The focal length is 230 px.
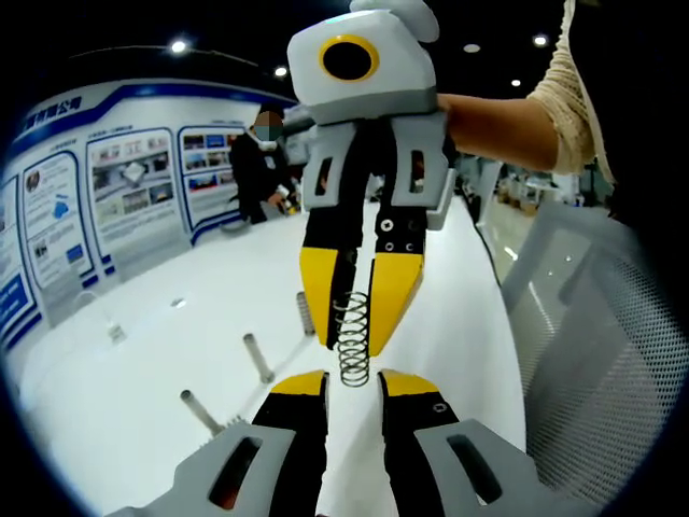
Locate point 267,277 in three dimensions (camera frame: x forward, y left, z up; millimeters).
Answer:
(478, 177, -27)

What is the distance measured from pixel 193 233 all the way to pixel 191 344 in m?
2.122

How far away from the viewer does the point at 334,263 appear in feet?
0.336

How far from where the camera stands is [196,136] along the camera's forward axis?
1.685 m

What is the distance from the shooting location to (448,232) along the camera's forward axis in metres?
0.659

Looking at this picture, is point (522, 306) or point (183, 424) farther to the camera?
point (522, 306)

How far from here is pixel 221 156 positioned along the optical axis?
2.032 m

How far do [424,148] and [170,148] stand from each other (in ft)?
7.985

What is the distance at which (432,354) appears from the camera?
0.716 feet

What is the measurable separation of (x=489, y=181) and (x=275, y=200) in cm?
128.7

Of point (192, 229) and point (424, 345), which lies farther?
point (192, 229)

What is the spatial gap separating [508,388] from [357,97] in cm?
25.5

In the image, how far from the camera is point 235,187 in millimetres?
2277

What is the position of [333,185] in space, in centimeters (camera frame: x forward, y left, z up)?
(11.4, 0.8, 4.1)

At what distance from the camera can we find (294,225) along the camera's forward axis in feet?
3.419

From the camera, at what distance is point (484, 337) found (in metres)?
0.224

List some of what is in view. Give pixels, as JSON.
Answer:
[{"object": "small metal spring", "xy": [354, 343]}]

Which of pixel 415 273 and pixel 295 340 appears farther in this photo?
pixel 295 340
